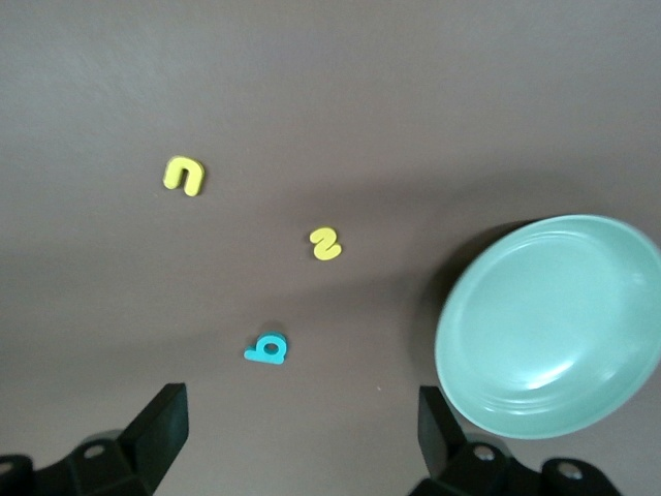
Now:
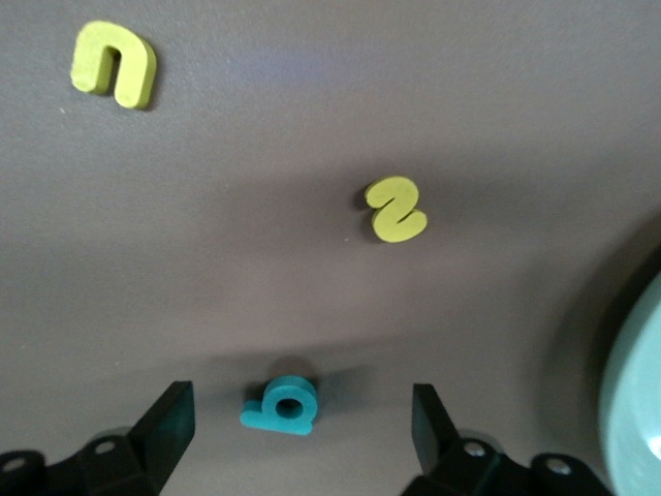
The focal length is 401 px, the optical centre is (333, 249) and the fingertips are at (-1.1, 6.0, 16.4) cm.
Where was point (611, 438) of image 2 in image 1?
[437, 354]
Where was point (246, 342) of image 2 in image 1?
[247, 312]
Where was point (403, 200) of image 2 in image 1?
[328, 239]
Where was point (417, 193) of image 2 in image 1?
[335, 236]
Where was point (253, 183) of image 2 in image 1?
[251, 229]
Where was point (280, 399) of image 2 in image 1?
[266, 343]
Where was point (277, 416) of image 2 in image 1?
[264, 353]
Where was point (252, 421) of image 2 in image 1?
[250, 356]
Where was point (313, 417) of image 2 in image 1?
[284, 354]
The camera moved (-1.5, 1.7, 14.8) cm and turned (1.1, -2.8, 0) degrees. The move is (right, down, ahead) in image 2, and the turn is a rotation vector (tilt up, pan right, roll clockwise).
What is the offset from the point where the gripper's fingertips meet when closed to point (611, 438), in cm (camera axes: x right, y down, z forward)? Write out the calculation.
In image 1: (437, 354)
Lens distortion: small
Without the rotation = (437, 354) rotated by (-1.1, 2.8, 0) degrees = (459, 364)
Disparity in x = 459 - 611 = -152 px
Pixels from centre = 459 - 333 = 126 px
Depth = (focal length * move right - pixels from centre * move ahead) / disparity = (401 * (-1.5) - 126 * 14.8) / (-152) = (-601.5 - 1864.8) / (-152) = -2466.3 / (-152) = 16.2 cm
Right of the camera ≈ 11.4 cm
Down from the camera ≈ 7.7 cm
Offset = (right, down, depth) - fingertips = (11.4, 7.7, 16.2) - (-1.1, 6.0, 16.4) = (12.5, 1.7, -0.2) cm
If I closed now, would that point be between the fingertips? no
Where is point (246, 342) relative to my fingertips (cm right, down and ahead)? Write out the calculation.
In image 1: (247, 312)
Lens distortion: small, but the shift is too small to rely on once the turn is undone
Estimated depth ≈ 17.0 cm
Right of the camera = (x - centre x) * depth / focal length = (246 - 333) * 17.0 / 401 = -3.7 cm
Down from the camera = (y - centre y) * depth / focal length = (342 - 249) * 17.0 / 401 = 3.9 cm
Offset = (right, down, depth) - fingertips = (-3.7, 3.9, 17.0) - (-1.1, 6.0, 16.4) = (-2.6, -2.1, 0.6) cm
If I closed now, would that point be between the fingertips? no
